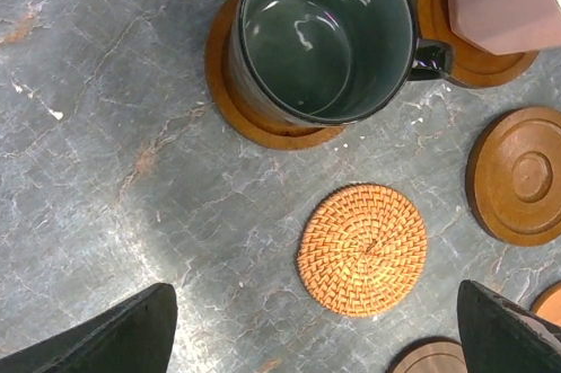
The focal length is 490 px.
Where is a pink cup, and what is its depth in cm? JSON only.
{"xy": [529, 3], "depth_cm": 25.4}
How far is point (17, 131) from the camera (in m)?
0.289
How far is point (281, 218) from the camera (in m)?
0.342
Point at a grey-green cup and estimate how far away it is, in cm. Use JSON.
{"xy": [327, 47], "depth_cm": 31.7}
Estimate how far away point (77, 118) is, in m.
0.297
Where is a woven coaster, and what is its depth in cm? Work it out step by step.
Location: (360, 259)
Edges: (342, 314), (384, 187)
Size in pixels = √((384 − 342)² + (314 − 187)²) = 134 px
Physical size ≈ 9.7 cm
Distance from the camera = focal length × physical size / size in pixels = 490 × 9.7 / 134 = 35.5 cm
